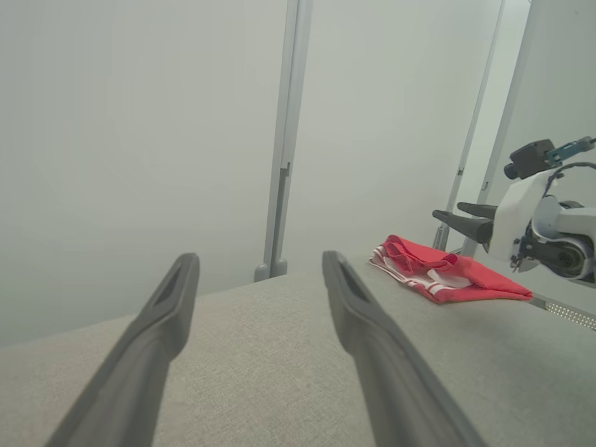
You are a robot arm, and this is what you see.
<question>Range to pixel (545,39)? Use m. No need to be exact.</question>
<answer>about 1.11 meters</answer>
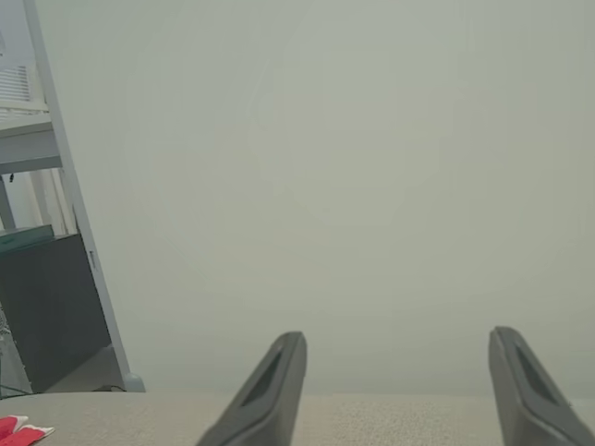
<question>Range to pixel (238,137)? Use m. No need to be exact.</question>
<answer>about 0.81 meters</answer>
